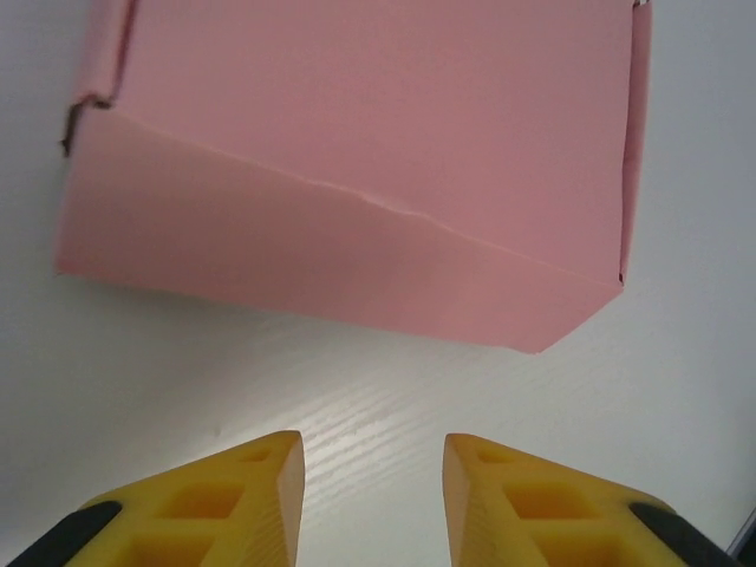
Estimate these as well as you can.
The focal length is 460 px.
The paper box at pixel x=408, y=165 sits 0.10m from the camera.
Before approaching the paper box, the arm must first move 0.00m to the right and 0.05m up.
